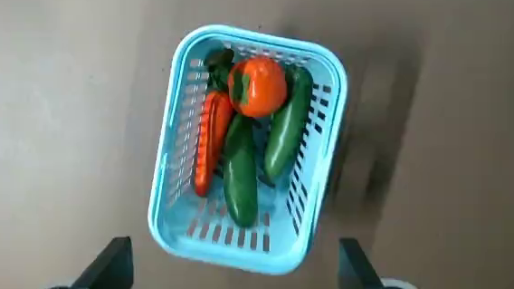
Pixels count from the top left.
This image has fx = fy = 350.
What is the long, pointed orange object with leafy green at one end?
A carrot
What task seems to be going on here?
Sorting vegetables into a container
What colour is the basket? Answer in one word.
Blue
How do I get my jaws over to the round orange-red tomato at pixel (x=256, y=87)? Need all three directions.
6 millimetres to the right, 59 millimetres up, 312 millimetres forward
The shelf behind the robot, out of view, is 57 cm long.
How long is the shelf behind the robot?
The shelf behind the robot is 57 cm long.
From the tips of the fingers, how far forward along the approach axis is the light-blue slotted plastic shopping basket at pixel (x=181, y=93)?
About 258 millimetres
